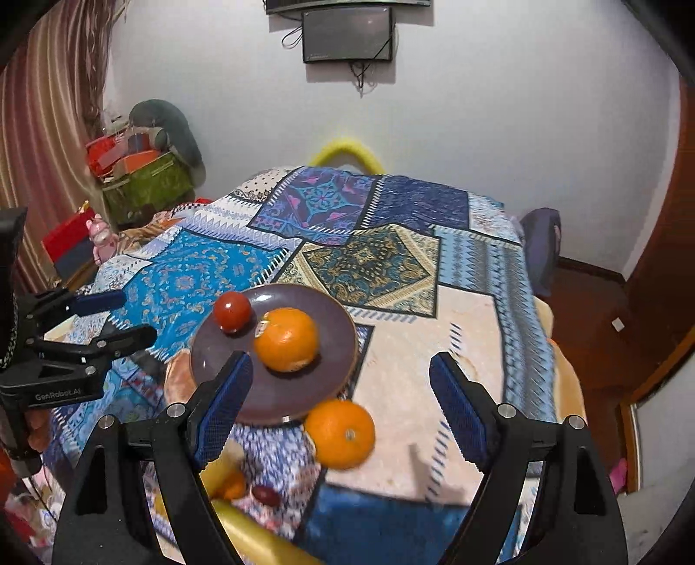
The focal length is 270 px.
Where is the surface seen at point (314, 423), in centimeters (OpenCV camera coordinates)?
(-2.1, 11.1, 19.9)

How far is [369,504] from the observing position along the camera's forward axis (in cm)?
17.9

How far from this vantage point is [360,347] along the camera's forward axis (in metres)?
0.305

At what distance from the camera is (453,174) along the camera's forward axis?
45.71 inches

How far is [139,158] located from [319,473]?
63.00 inches

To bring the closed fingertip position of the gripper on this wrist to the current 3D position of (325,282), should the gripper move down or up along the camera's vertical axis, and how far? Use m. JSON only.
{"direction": "up", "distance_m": 0.044}

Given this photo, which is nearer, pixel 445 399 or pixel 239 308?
pixel 445 399

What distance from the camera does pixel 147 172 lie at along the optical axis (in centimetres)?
109.1

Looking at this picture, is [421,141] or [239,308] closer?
[239,308]

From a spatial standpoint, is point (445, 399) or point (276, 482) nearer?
point (445, 399)

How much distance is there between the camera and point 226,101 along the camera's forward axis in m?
1.100

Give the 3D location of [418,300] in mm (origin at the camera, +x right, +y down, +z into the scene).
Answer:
(109, 17, 360)

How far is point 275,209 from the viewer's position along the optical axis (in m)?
0.514

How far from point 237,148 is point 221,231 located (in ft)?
3.614

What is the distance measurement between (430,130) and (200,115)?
1260 millimetres

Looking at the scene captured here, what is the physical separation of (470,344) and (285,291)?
247 millimetres

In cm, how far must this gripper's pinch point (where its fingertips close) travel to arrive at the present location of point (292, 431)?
15.0

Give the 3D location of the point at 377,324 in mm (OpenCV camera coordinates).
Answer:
(47, 45, 330)

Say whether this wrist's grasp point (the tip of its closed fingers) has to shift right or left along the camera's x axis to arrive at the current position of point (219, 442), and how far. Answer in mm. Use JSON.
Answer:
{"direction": "left", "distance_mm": 41}

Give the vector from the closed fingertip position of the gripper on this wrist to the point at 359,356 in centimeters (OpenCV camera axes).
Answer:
(2.2, 4.1, 16.5)

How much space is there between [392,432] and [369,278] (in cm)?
22.5

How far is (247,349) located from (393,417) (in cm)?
18.1

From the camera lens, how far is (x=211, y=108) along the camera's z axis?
1134 mm

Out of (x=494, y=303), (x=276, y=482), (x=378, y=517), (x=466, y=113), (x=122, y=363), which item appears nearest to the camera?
(x=378, y=517)

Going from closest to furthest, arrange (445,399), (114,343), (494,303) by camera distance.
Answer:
(445,399), (114,343), (494,303)

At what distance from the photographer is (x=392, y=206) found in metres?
0.523

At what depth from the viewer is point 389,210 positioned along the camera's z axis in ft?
1.684
